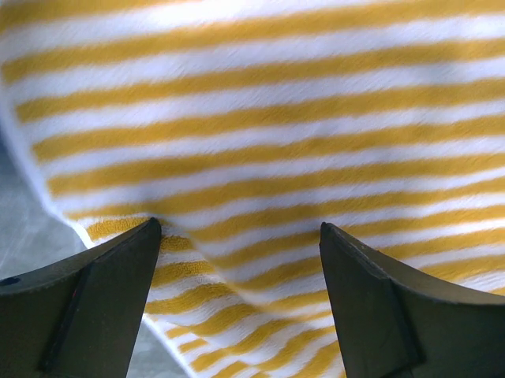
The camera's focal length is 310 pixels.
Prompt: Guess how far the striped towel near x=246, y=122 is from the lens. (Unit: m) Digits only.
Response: 0.133

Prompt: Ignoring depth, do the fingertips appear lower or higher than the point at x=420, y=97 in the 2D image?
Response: lower

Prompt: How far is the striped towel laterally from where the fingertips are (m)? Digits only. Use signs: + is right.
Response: 0.003

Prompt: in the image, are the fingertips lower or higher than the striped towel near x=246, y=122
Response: lower

